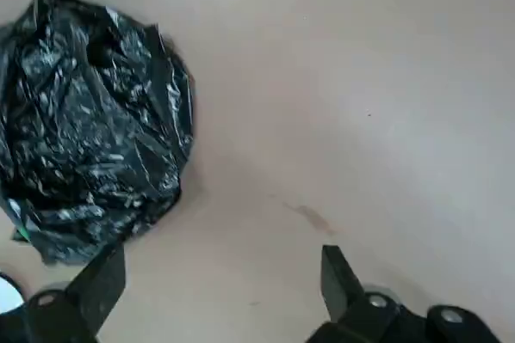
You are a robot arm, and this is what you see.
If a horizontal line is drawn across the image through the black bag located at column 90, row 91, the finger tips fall below it.
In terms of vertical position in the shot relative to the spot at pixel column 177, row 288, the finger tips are further up.
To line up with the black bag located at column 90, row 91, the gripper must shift left.
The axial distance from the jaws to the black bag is 0.274 metres.
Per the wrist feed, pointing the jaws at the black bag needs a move up.
